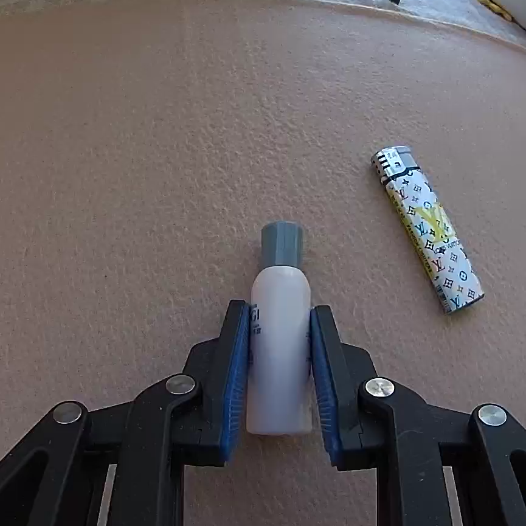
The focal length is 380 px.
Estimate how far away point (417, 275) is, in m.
0.15
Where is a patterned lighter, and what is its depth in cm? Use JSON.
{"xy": [427, 224], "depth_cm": 15.5}
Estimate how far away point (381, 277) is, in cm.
14.9
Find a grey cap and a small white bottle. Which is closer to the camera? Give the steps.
Grey cap: pixel (282, 238), depth ~ 13.4 cm
Small white bottle: pixel (278, 375), depth ~ 10.7 cm
Depths: 10.7 < 13.4
Answer: small white bottle
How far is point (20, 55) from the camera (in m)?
0.16
